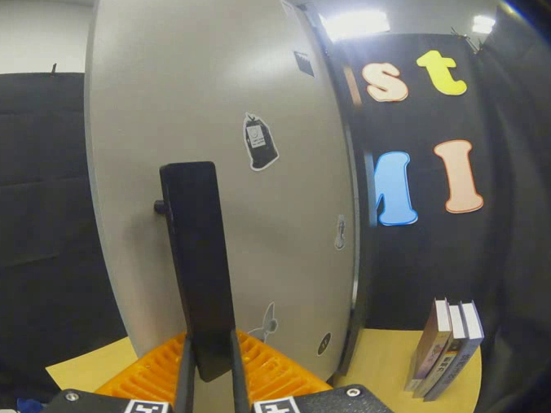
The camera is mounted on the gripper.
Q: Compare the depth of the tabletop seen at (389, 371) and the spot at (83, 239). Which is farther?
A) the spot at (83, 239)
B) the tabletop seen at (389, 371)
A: A
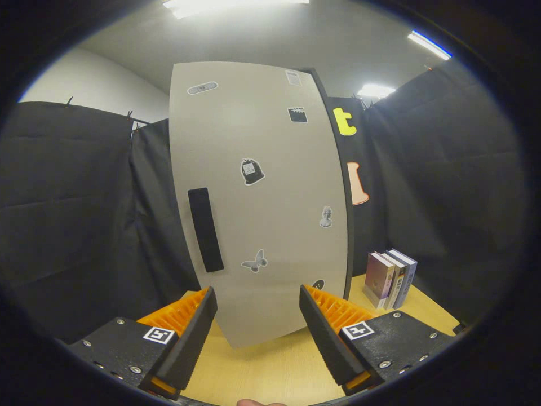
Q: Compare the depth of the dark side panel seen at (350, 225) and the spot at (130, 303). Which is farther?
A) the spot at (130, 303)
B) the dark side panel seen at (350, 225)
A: A
